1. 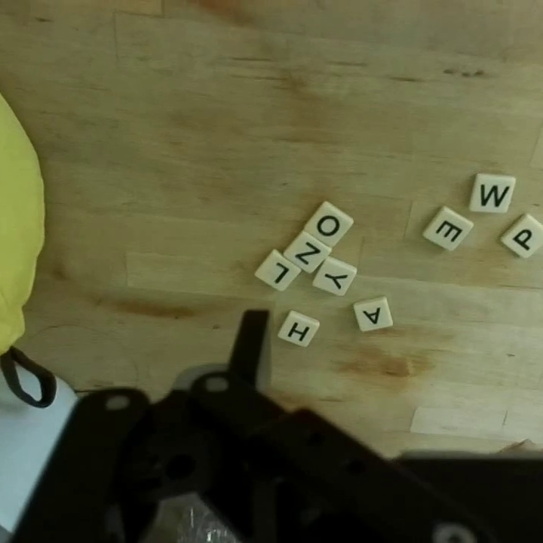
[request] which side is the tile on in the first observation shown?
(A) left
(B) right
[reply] B
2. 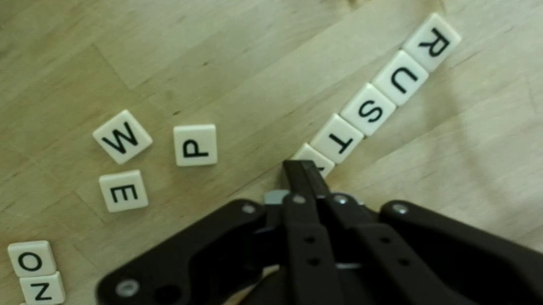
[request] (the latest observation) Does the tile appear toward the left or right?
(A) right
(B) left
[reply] B
